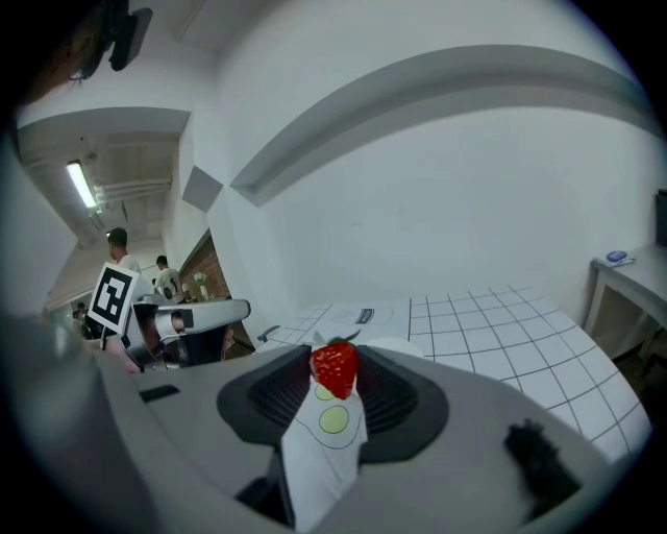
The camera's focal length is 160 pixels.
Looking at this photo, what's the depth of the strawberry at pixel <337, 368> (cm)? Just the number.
9.6
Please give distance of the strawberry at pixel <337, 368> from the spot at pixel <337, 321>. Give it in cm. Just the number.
40.1
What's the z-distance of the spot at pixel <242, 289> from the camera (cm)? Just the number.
85.9
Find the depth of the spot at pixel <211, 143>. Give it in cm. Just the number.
61.9
